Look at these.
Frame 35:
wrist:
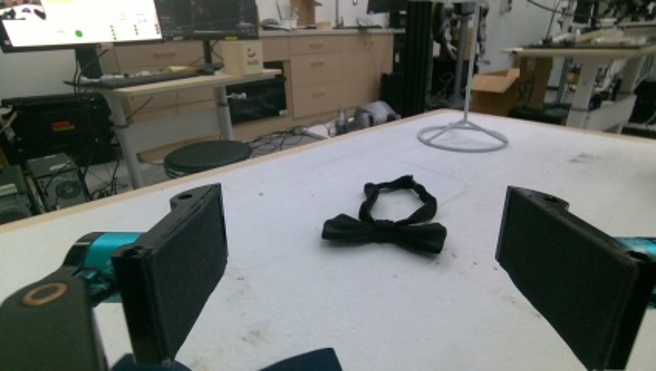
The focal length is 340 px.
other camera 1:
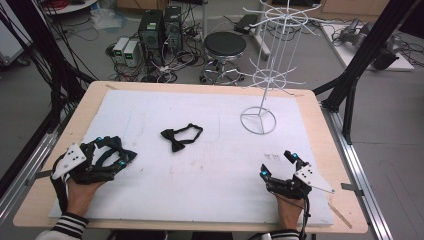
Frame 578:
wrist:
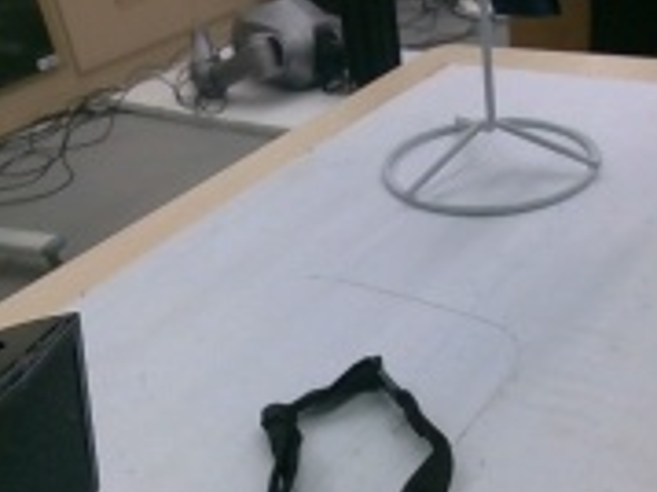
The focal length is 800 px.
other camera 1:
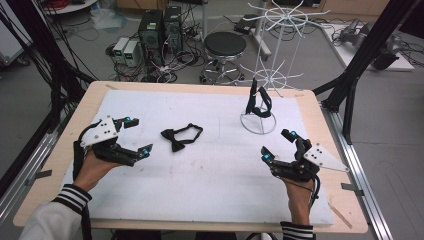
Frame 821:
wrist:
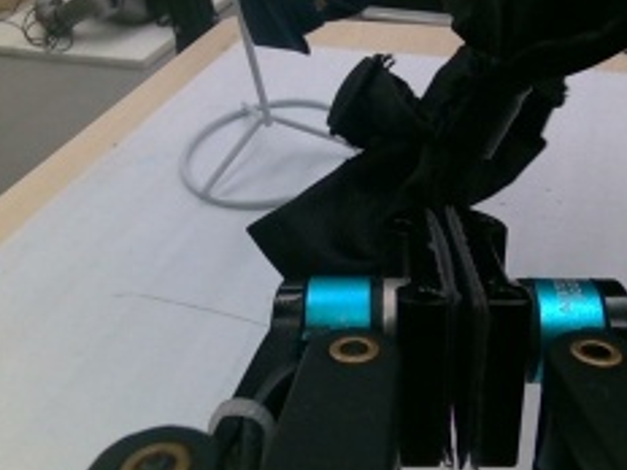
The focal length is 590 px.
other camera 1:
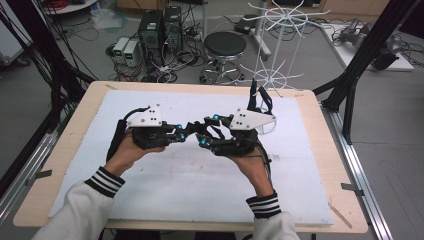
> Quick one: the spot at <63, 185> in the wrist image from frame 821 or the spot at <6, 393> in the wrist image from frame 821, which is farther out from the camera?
the spot at <63, 185> in the wrist image from frame 821
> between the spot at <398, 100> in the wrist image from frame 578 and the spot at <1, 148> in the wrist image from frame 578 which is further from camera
the spot at <1, 148> in the wrist image from frame 578
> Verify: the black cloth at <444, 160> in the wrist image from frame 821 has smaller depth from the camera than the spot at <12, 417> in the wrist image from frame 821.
yes
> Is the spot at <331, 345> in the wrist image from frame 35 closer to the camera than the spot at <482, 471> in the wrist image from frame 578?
yes
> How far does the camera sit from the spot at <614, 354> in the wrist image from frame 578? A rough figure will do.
13 inches
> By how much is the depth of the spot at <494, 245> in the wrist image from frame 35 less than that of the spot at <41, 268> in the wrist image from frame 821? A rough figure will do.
4 inches
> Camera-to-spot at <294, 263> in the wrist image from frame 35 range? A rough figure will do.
10 inches
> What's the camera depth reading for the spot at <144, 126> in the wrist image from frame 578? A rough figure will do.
104 inches
